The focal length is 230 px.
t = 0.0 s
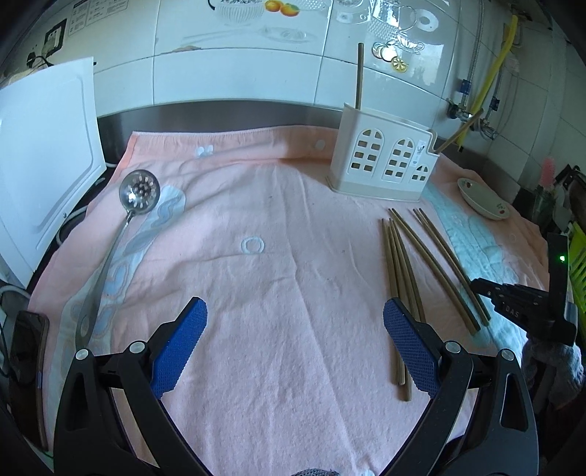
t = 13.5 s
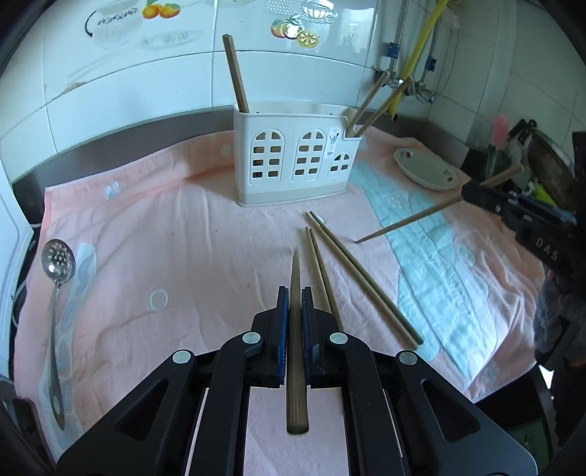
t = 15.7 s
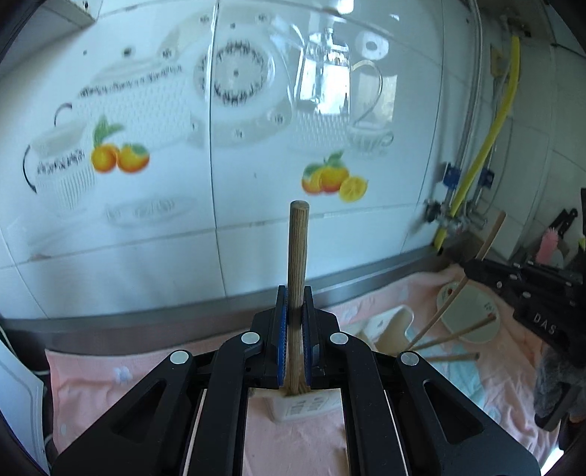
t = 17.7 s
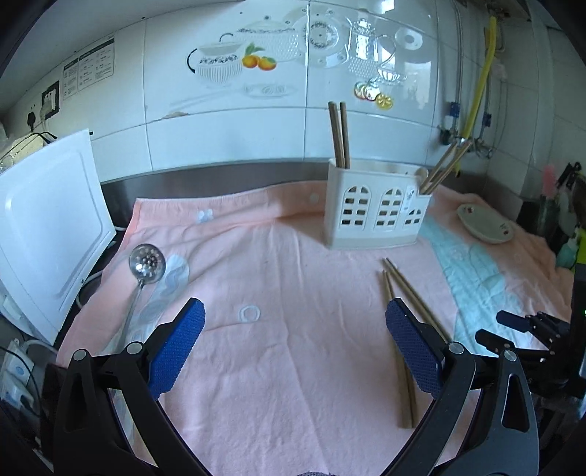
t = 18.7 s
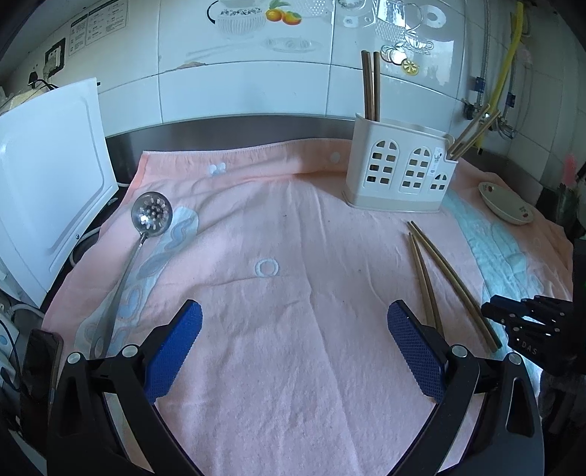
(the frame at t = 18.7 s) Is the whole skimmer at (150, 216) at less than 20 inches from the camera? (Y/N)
Y
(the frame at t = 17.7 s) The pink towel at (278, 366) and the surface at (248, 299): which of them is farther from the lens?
The surface at (248, 299) is further away.
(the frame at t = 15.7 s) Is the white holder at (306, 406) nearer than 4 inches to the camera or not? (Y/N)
N
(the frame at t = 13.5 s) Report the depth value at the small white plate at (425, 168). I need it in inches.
Close to 20.2 inches.
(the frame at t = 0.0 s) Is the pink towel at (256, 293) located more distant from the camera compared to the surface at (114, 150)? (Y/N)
N
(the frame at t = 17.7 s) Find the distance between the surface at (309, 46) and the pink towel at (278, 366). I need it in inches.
Estimated: 20.4 inches.
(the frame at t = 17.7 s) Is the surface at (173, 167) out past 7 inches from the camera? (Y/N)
Y
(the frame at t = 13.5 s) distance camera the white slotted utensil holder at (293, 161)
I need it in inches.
It's roughly 11.9 inches from the lens.
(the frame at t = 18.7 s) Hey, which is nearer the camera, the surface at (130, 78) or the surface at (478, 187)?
The surface at (130, 78) is closer.
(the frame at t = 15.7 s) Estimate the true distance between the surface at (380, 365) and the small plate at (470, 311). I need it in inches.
I get 20.9 inches.
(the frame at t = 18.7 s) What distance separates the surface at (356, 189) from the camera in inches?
13.6 inches, roughly.
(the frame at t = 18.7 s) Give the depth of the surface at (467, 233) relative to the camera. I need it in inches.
Looks like 13.0 inches.
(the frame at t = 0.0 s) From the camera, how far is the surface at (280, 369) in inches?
The camera is 6.1 inches from the surface at (280, 369).
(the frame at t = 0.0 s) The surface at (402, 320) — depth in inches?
I'd say 3.5 inches.
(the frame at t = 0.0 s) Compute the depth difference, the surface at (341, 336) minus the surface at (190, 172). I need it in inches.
Around -6.2 inches, I think.
